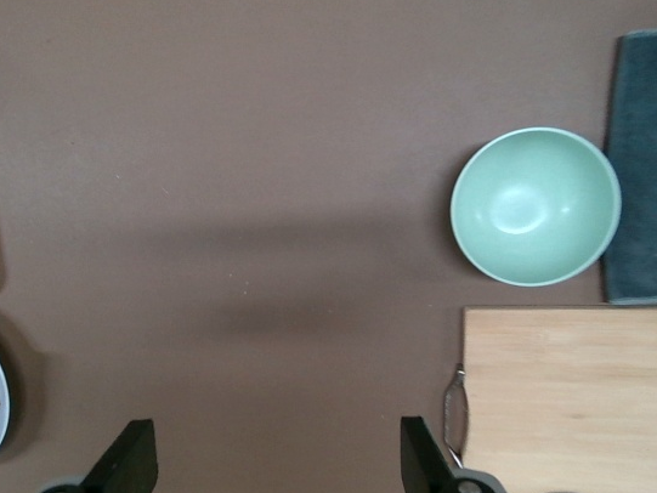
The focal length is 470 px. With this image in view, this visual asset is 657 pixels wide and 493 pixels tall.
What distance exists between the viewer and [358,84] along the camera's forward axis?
1.499 ft

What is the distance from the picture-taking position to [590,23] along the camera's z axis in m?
0.424

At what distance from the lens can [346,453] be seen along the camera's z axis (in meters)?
0.506

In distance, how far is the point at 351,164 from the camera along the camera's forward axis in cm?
46.7

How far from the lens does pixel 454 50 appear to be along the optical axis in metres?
0.442

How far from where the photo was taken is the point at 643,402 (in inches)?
17.61

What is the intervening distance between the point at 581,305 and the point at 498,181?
146 mm

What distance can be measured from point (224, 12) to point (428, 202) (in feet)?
0.902

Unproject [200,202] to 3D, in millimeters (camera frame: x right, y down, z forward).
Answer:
(-135, -47, 493)

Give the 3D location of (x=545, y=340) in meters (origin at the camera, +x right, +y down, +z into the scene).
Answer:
(0.207, 0.090, 0.453)

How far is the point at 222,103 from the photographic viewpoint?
477 mm

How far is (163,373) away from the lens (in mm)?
525

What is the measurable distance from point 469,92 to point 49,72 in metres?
0.439

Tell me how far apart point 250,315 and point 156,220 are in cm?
14.5

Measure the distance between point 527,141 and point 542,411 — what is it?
0.849ft

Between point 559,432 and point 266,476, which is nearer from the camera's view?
point 559,432

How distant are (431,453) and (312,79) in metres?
0.404

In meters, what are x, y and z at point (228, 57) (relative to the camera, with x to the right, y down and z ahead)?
(-0.100, -0.189, 0.470)

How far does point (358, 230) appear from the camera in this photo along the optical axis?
475 millimetres

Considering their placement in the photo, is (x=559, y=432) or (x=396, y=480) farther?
(x=396, y=480)

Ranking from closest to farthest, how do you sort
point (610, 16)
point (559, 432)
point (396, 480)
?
point (610, 16)
point (559, 432)
point (396, 480)

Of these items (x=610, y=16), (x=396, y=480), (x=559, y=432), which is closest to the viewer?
(x=610, y=16)

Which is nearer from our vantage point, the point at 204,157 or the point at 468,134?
the point at 468,134
